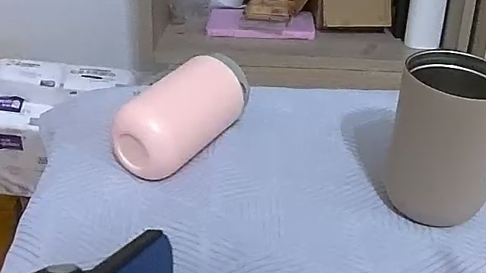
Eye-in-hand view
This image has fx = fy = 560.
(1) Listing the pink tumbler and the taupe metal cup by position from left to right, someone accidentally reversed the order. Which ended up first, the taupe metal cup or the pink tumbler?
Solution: the taupe metal cup
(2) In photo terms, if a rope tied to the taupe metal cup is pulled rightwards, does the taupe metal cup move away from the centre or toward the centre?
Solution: away from the centre
